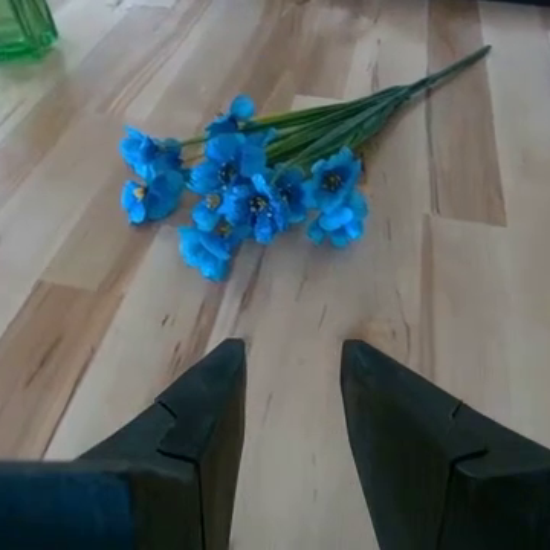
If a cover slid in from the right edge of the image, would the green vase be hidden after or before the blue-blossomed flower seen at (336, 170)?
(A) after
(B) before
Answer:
A
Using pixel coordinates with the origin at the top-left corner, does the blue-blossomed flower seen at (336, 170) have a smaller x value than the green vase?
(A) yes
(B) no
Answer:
B
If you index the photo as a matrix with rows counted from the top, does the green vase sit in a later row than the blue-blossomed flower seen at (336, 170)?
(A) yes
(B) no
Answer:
B
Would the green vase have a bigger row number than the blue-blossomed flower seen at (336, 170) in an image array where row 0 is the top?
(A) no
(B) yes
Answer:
A
